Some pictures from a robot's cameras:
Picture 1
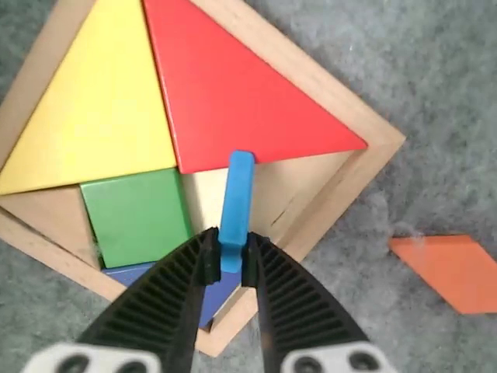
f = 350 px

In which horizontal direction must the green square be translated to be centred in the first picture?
right

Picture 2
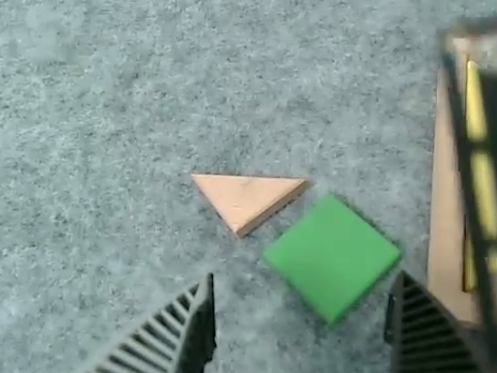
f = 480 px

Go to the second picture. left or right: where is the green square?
right

